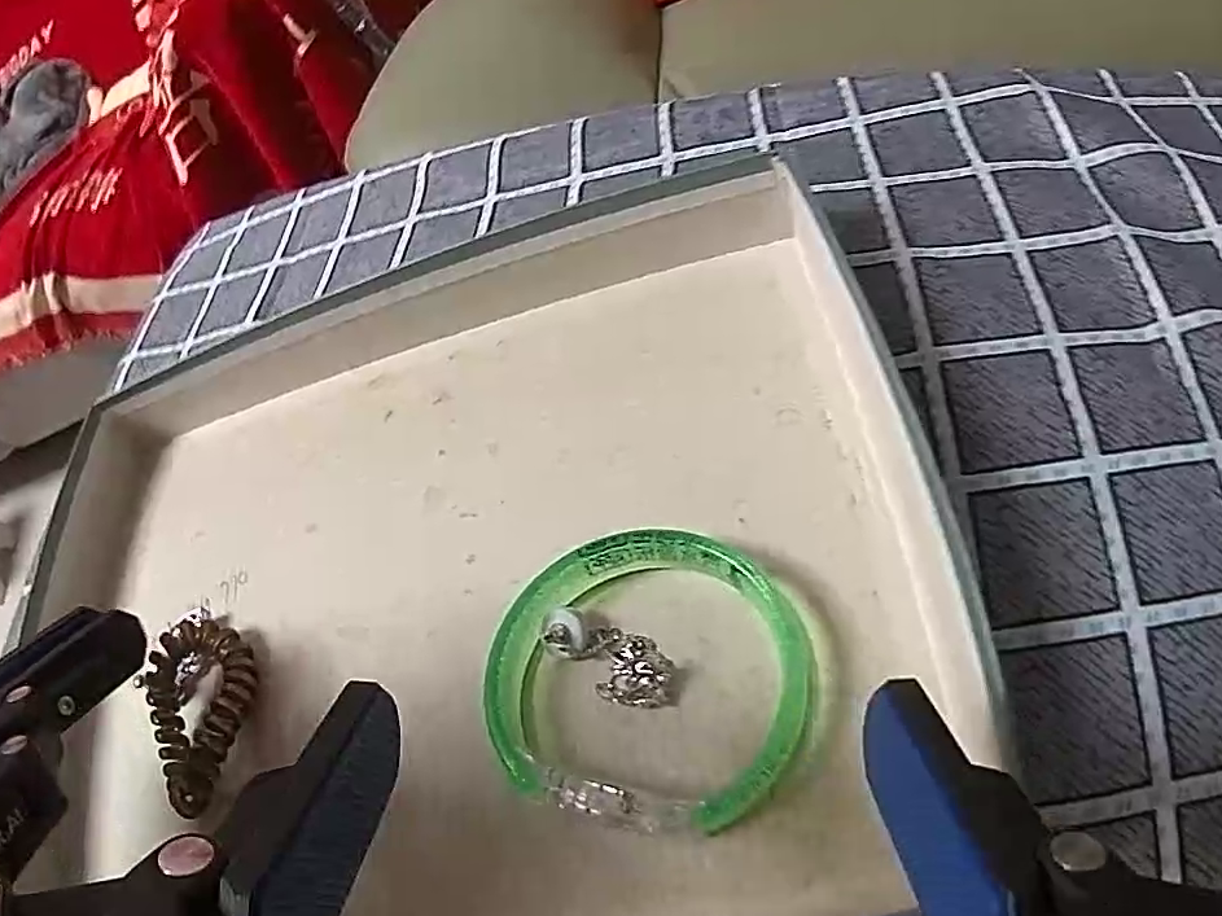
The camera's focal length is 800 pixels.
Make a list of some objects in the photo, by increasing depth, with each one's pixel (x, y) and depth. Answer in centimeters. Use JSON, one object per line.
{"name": "silver charm", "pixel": [642, 676], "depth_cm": 18.4}
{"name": "green bracelet", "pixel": [515, 649], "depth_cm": 18.9}
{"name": "brown coiled hair tie", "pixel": [200, 643], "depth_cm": 21.6}

